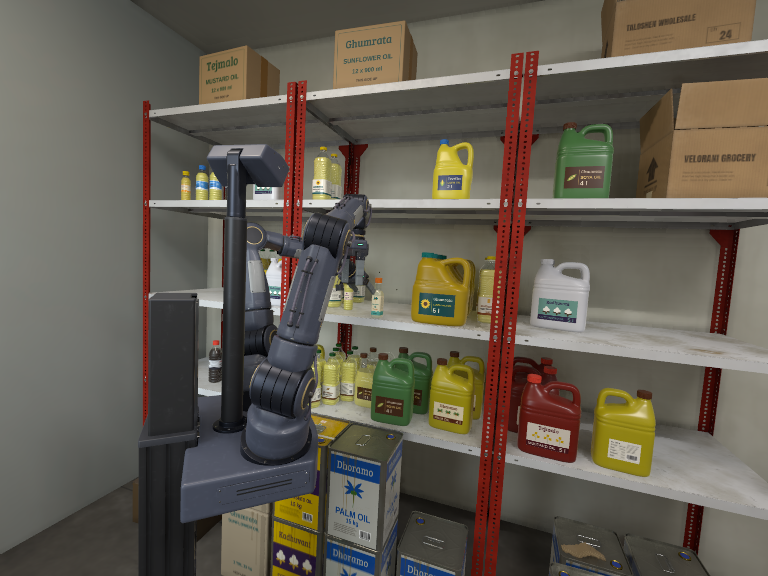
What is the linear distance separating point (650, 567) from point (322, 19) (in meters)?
2.91

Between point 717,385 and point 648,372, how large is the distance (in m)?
0.25

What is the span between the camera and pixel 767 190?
1.12 m

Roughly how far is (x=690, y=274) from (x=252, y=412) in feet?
6.29

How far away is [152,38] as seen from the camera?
206.7cm

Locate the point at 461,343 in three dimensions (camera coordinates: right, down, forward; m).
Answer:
(0.430, 0.308, 2.004)

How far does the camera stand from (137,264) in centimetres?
208.5

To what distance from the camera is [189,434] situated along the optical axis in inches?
32.39

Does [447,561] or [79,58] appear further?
[79,58]

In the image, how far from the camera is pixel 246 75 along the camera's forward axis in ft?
5.55

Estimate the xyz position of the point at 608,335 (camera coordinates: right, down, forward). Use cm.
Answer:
(88.3, 18.7, 142.0)

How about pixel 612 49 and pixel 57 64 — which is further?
pixel 57 64

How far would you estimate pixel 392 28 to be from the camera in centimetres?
146.4

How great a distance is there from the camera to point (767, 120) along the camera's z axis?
1.11 metres

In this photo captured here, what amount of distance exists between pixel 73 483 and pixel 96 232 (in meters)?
1.29

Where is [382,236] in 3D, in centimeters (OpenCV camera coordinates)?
(-0.9, -30.2, 212.2)

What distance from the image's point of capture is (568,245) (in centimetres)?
180.1

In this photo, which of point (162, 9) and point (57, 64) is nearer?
point (57, 64)

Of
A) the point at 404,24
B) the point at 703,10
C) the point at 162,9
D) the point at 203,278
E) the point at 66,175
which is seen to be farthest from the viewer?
the point at 203,278

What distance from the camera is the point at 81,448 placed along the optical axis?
6.163 feet

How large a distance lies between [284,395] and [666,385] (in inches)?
71.92

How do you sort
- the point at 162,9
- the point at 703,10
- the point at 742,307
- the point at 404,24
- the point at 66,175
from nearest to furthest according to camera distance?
the point at 703,10, the point at 404,24, the point at 742,307, the point at 66,175, the point at 162,9

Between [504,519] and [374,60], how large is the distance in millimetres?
2369
